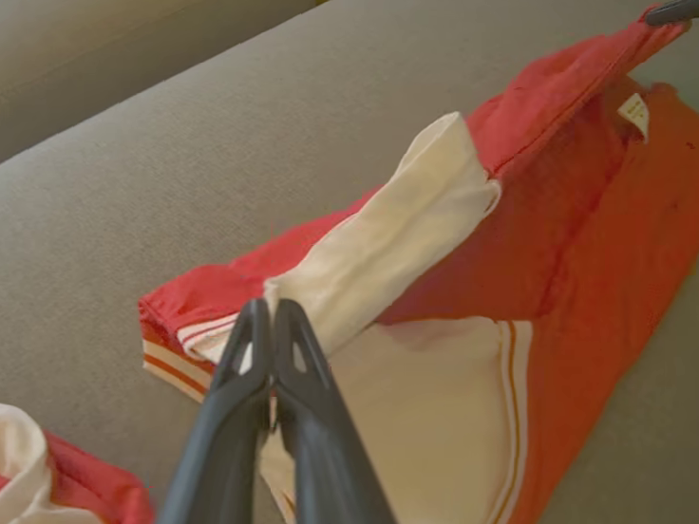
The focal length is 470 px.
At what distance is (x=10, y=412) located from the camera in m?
0.181

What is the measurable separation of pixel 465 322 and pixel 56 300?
0.229 metres

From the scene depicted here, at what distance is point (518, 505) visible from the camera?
8.27 inches

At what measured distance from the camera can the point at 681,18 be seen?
0.359 metres

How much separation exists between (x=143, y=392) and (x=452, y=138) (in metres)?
0.186

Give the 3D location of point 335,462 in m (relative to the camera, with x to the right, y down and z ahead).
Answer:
(-0.002, 0.029, 0.066)

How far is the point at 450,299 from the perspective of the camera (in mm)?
259

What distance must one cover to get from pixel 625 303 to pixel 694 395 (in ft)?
0.200

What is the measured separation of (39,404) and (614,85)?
441 mm

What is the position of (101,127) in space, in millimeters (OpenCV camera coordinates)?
(-200, -110, 350)

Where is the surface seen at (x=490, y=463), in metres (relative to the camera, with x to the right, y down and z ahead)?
(0.061, 0.088, 0.212)

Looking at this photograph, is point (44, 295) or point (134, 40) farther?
point (134, 40)

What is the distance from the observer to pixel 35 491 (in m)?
0.153

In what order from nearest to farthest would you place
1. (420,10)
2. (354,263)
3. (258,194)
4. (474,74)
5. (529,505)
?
(354,263) → (529,505) → (258,194) → (474,74) → (420,10)

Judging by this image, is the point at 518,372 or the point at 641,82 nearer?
the point at 518,372

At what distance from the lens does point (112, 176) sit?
31.2 centimetres

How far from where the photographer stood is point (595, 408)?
0.821ft

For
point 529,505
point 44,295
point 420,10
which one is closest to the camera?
point 529,505

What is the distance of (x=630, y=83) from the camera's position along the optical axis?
397 mm

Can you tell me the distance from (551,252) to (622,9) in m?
0.354

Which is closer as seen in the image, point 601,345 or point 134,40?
point 601,345

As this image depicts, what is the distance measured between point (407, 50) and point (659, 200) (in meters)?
0.226

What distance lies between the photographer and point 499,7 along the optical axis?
48.2 centimetres
